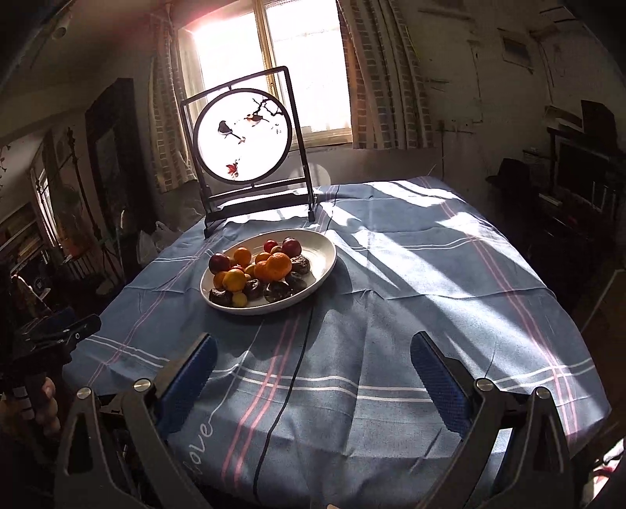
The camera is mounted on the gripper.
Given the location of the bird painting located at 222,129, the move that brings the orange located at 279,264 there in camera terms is 220 mm left, 405 mm up and 231 mm forward.
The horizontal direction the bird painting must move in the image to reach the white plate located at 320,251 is right.
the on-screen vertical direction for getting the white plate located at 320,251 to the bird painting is up
